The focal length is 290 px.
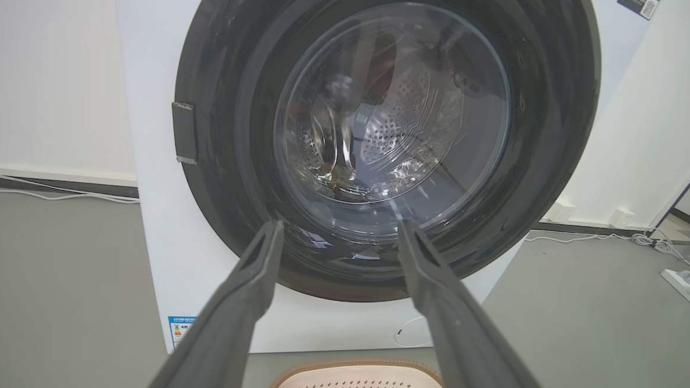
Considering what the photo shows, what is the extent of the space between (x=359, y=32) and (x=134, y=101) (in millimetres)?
249

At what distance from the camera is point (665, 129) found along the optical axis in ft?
4.194

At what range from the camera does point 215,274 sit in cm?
42.6

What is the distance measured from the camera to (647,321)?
94.1cm

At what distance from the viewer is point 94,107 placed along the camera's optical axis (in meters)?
0.910

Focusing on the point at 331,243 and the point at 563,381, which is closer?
the point at 331,243

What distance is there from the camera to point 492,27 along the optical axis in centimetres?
31.3

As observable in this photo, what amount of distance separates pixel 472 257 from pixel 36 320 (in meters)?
0.835

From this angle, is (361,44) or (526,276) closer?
(361,44)

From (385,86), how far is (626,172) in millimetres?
1662

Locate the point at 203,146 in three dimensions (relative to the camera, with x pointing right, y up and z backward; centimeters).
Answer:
(-15.1, 5.1, -30.9)

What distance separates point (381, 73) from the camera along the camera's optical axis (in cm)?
35.1

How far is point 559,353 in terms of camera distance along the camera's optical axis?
0.734 m

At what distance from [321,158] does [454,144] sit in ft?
0.647

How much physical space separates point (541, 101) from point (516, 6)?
0.417 ft

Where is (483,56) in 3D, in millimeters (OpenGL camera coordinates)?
(162, 161, -343)

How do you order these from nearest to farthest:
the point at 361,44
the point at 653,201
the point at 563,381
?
1. the point at 361,44
2. the point at 563,381
3. the point at 653,201

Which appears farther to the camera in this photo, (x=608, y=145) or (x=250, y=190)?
(x=608, y=145)

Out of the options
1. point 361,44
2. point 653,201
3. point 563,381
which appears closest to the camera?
point 361,44

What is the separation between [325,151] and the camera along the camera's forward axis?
0.390 meters

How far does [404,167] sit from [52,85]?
1.117m

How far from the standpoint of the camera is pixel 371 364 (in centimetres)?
45.3

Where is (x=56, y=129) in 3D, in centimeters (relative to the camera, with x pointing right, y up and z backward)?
(-95.3, 21.4, -92.1)
